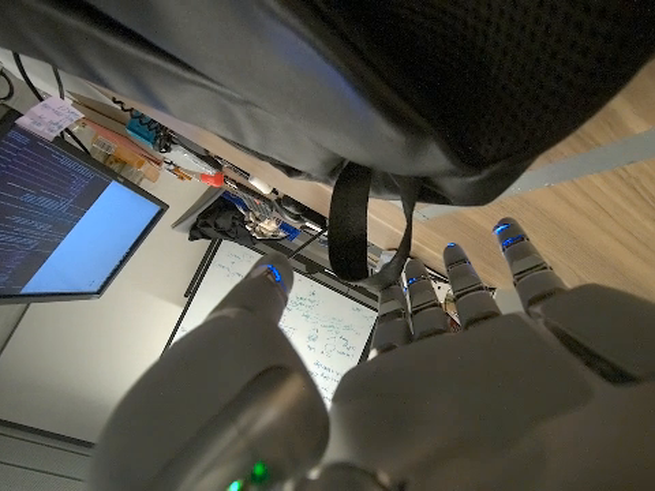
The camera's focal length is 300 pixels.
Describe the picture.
A robotic hand with blue-lit fingertips reaches toward a dark fabric bag with a black loop, with a cluttered desk, a monitor showing text and a written-on whiteboard in the background.
Where along the depth axis is point (405, 192), counting from the camera (millimetres)? A rough figure will do. Number only.
144
i need the depth for the backpack at (481, 82)
[millimetres] A rough figure will do. Number only.
85
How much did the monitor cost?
Can't tell from the photo.
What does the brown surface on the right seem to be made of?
Wood or wood laminate.
Which object, point (470, 167) or point (622, 25), has more distance to the camera?
point (470, 167)
